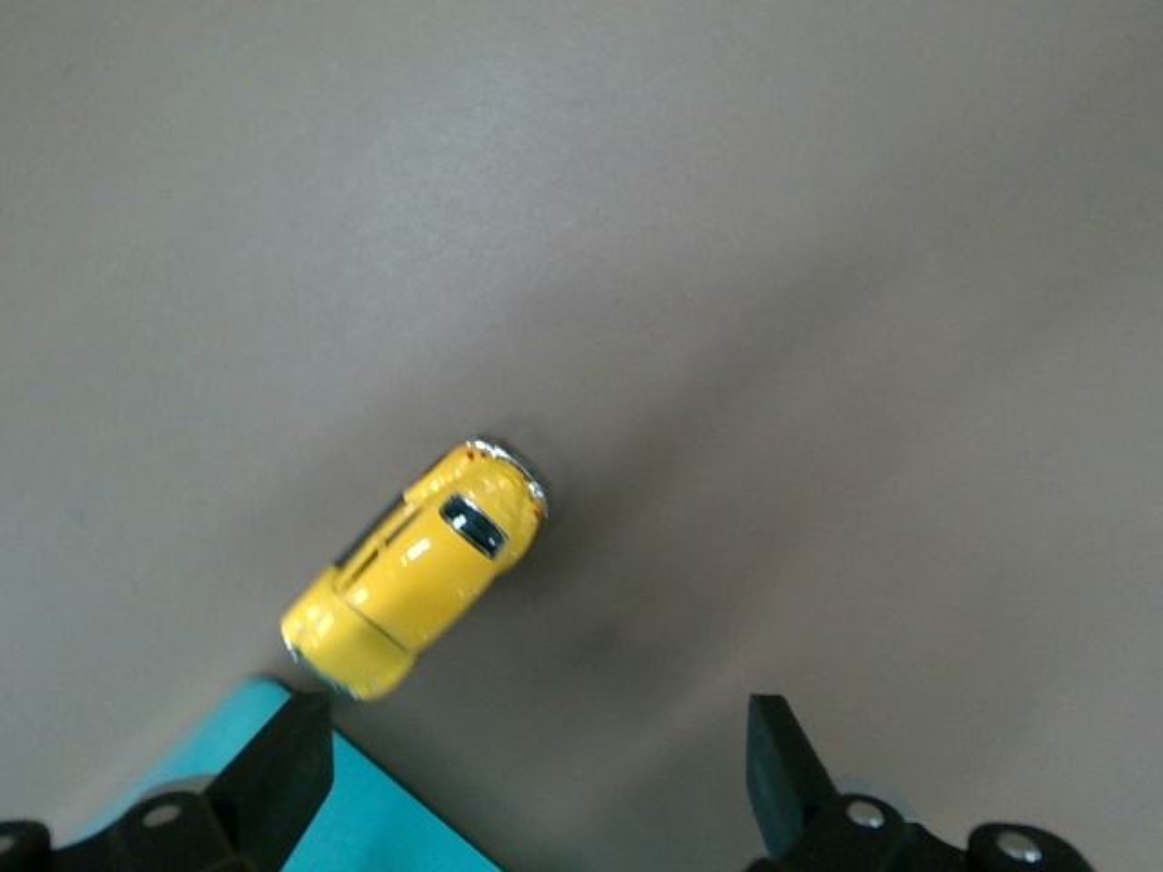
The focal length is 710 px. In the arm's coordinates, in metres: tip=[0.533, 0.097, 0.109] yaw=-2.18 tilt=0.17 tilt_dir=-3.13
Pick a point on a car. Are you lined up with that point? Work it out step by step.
Car: pixel (418, 573)
Going straight down, the gripper lands at: (531, 538)
Gap right in the image: about -0.038 m
Gap up in the image: about 0.004 m
Image right, in the arm's axes = (cos(yaw), sin(yaw)) = (cos(-2.18), sin(-2.18)) = (-0.572, -0.820)
Image up, in the arm's axes = (-sin(yaw), cos(yaw)) = (0.820, -0.572)
Move = gap right * image right + gap up * image up = -0.038 * (-0.572, -0.820) + 0.004 * (0.820, -0.572) = (0.025, 0.029) m
Target = tip + move = (0.533, 0.097) + (0.025, 0.029) = (0.558, 0.126) m
Length of the move = sqrt(0.025^2 + 0.029^2) = 0.038 m
Lined up (within 0.02 m)? 0.038 >= 0.02, so no
